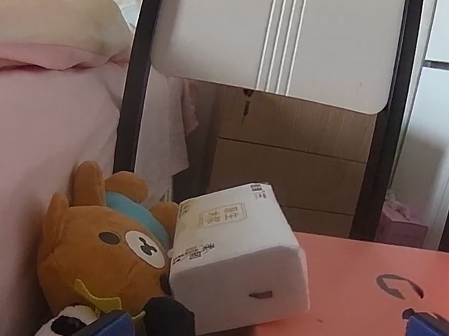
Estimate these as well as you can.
Question: Determine whether the white tissue pack is wider than 66 millimeters.
(1) No (2) Yes
Answer: (2) Yes

Question: Depth estimate for the white tissue pack, please.
(1) 261 millimeters (2) 559 millimeters
Answer: (1) 261 millimeters

Question: I'm wondering how far the white tissue pack located at (x=238, y=259) is from the brown bear plush located at (x=103, y=252).
(1) 52 millimeters (2) 214 millimeters (3) 84 millimeters (4) 134 millimeters
Answer: (3) 84 millimeters

